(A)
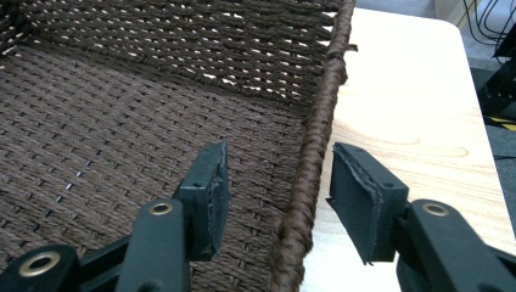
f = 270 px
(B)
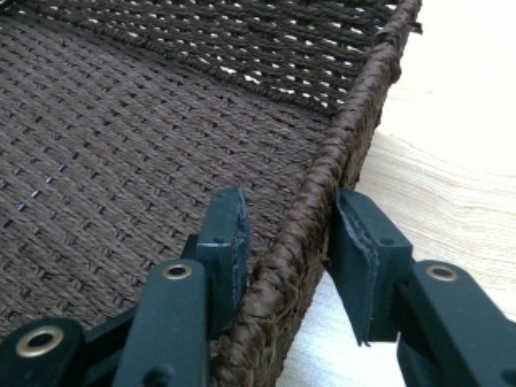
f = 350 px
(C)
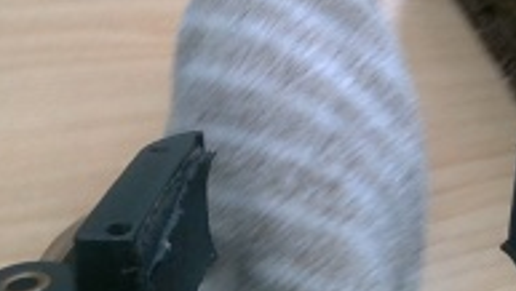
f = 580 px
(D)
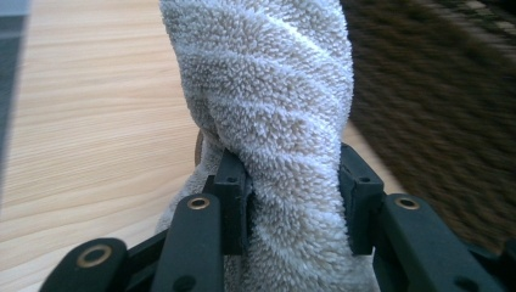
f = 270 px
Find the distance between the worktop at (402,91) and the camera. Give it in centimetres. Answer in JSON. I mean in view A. {"answer_cm": 29.1}
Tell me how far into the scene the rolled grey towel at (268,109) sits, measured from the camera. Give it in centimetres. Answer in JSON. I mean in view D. {"answer_cm": 8.3}
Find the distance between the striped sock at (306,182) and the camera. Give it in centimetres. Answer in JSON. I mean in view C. {"answer_cm": 13.2}
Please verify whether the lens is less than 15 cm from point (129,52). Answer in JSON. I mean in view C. {"answer": false}
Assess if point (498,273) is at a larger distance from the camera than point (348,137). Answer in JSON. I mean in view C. {"answer": true}
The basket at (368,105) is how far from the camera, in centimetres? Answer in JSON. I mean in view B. {"answer_cm": 11.4}
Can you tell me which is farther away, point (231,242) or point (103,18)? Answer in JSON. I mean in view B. {"answer": "point (103,18)"}
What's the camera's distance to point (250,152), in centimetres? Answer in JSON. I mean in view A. {"answer_cm": 23.1}
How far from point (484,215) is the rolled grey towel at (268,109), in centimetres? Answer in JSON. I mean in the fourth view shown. {"answer_cm": 19.6}
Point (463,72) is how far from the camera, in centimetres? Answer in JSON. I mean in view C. {"answer_cm": 25.9}
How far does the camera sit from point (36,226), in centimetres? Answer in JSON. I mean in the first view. {"answer_cm": 19.0}
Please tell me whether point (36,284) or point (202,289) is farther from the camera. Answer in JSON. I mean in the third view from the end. {"answer": "point (36,284)"}
